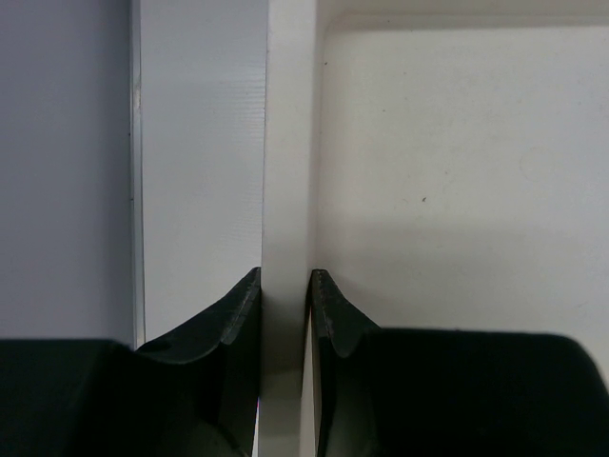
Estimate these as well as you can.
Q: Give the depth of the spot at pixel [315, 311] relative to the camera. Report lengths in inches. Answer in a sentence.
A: Measured from the camera, the spot at pixel [315, 311] is 3.9 in away.
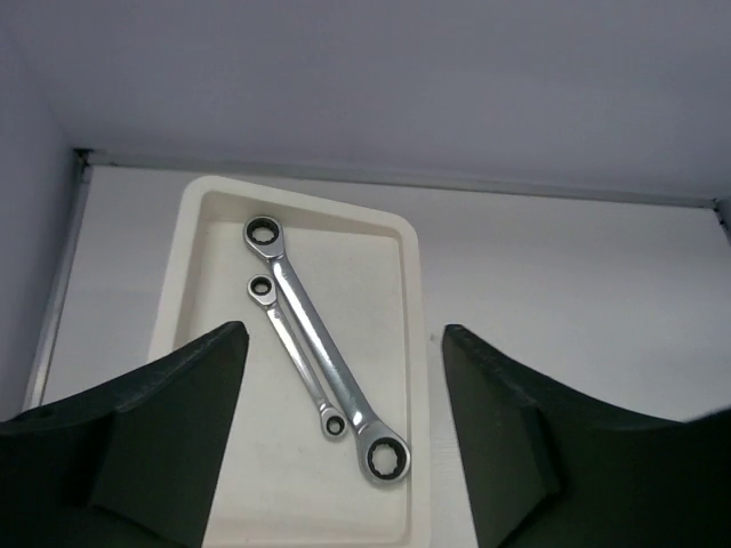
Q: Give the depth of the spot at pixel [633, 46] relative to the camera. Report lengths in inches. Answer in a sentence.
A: Measured from the camera, the spot at pixel [633, 46] is 21.9 in away.
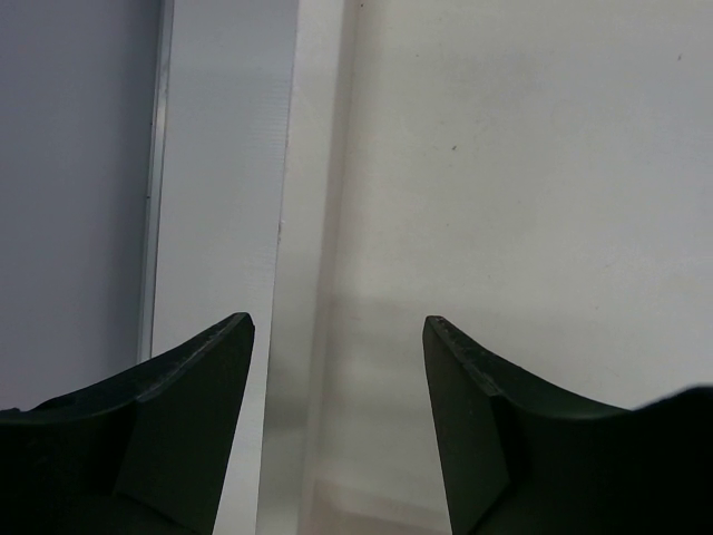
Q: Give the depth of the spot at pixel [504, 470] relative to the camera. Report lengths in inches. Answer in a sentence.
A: Measured from the camera, the spot at pixel [504, 470] is 2.7 in away.
